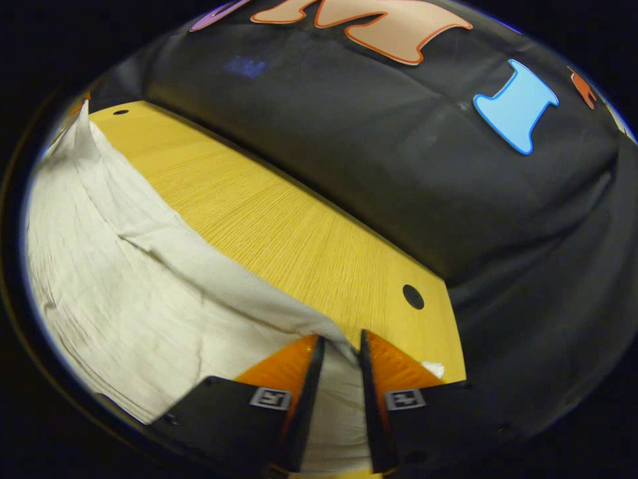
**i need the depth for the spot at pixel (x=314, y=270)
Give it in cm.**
around 25.7 cm

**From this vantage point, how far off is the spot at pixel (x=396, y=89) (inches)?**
around 10.7 in

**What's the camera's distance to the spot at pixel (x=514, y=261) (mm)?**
around 424 mm

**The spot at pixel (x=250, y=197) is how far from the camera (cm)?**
around 30.0 cm

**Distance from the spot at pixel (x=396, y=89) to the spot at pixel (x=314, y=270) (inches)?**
around 14.8 in

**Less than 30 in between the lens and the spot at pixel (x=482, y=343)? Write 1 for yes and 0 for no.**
1

